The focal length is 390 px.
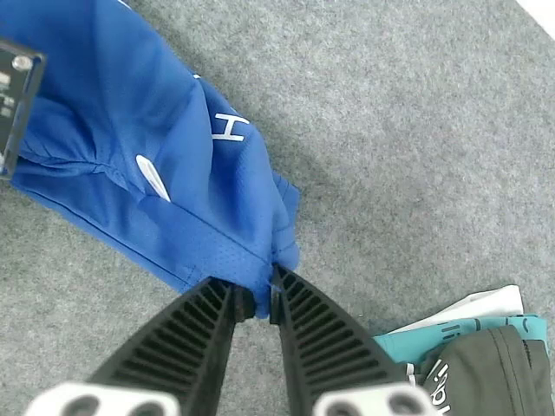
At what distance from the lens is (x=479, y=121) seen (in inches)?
13.24

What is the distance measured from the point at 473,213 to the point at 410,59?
14.0 centimetres

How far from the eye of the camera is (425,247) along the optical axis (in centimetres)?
32.2

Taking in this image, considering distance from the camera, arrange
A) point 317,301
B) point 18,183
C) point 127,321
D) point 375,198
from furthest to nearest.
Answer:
point 375,198 > point 127,321 > point 18,183 > point 317,301

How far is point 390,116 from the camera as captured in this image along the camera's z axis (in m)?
0.312

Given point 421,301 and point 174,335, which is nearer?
point 174,335

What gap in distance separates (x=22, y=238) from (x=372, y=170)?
0.247 meters

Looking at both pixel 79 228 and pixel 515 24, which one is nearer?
pixel 79 228

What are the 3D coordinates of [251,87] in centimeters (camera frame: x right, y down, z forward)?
(-2.5, -8.7, 28.2)

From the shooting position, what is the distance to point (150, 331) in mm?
93

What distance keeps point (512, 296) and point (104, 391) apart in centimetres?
34.8

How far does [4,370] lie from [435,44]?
1.278ft

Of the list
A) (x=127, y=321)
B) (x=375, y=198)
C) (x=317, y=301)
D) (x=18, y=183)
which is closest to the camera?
(x=317, y=301)

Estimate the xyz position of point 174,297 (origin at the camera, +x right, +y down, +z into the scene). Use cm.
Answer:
(-7.6, 6.2, 26.9)

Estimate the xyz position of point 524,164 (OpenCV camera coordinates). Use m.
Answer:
(0.213, -0.039, 0.350)

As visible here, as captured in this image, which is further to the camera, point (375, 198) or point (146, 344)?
point (375, 198)

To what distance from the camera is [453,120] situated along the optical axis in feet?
1.079

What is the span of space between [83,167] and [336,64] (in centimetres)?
19.2

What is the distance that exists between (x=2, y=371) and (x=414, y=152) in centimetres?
32.7

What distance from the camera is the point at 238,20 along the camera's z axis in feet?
0.917

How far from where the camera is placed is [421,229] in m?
0.321

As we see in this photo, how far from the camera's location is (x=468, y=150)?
333mm

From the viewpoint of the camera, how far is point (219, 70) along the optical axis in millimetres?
276
